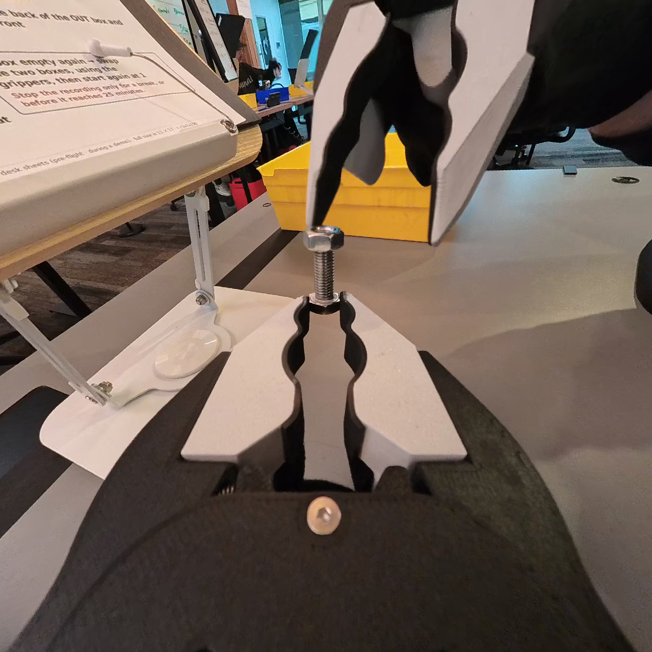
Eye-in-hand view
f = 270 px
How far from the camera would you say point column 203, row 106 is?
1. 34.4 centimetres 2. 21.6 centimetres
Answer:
2
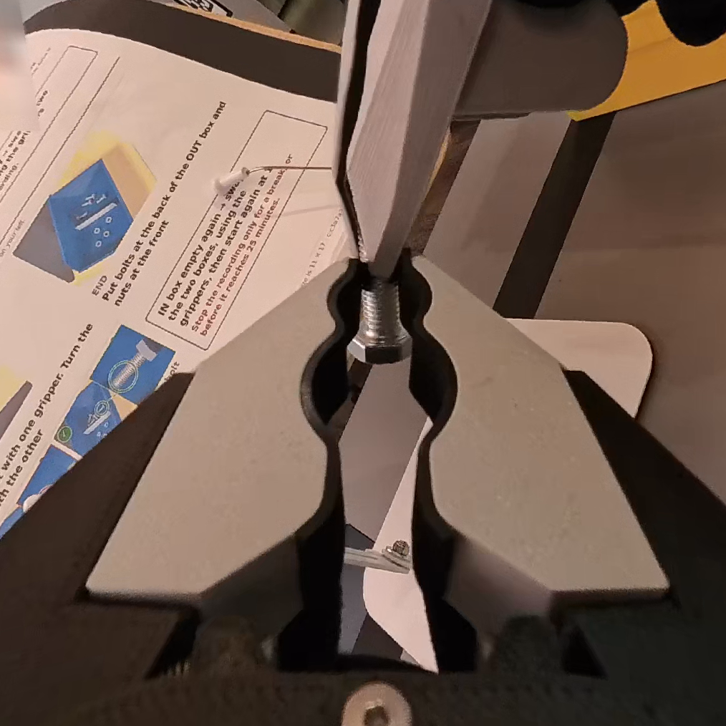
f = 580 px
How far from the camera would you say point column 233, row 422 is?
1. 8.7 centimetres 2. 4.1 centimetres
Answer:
1
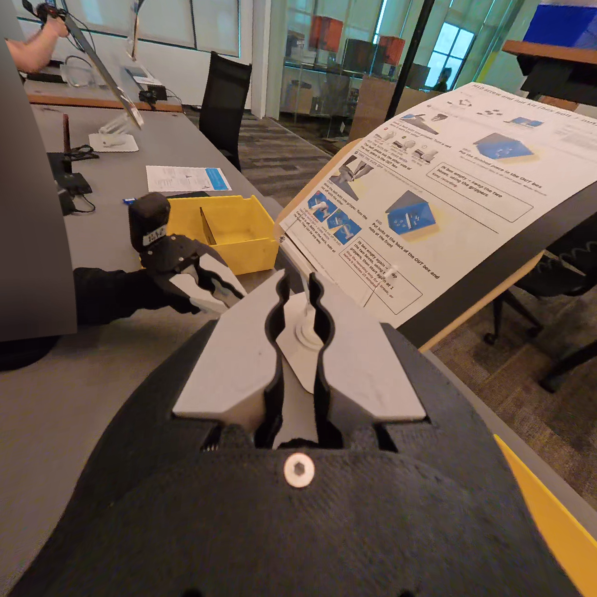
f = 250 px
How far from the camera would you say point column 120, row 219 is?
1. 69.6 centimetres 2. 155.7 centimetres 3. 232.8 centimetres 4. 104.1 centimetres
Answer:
1
